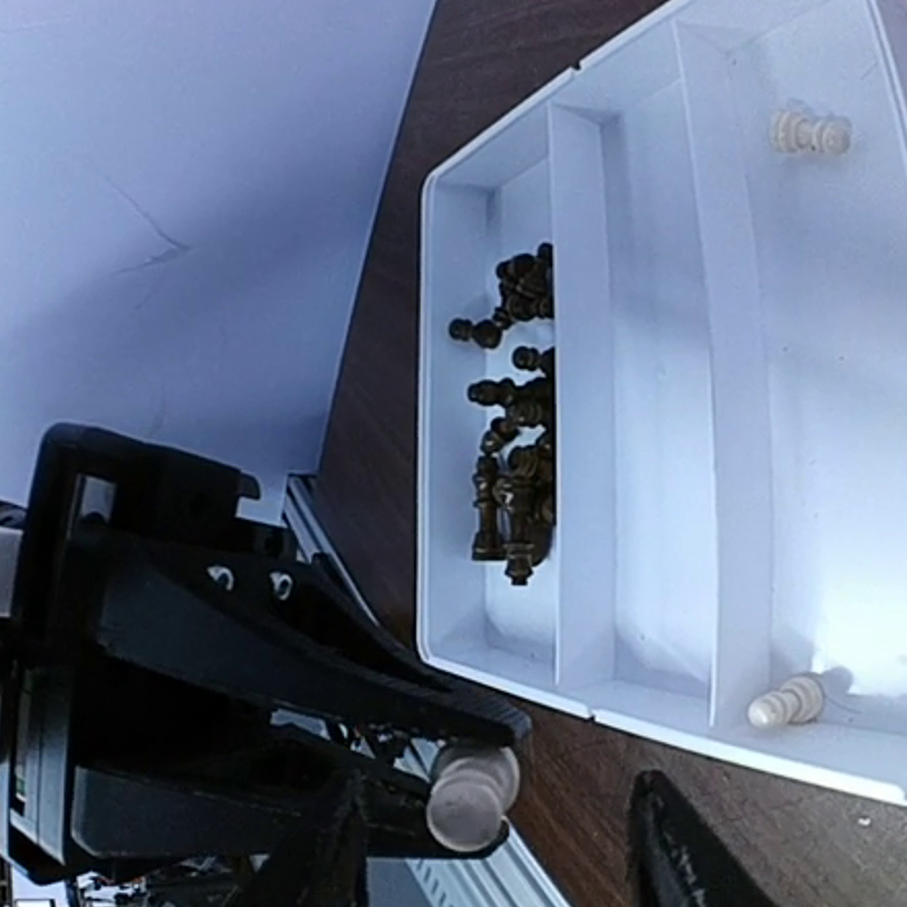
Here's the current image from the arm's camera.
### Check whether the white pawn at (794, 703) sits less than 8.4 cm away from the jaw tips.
No

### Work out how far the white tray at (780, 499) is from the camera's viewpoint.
Roughly 23 cm.

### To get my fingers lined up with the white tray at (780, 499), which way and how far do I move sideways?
Looks like 10 cm to the right.

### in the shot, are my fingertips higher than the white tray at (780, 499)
No.

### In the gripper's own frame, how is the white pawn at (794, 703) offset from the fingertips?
It's 10 cm to the right, 7 cm down and 9 cm forward in the gripper's frame.

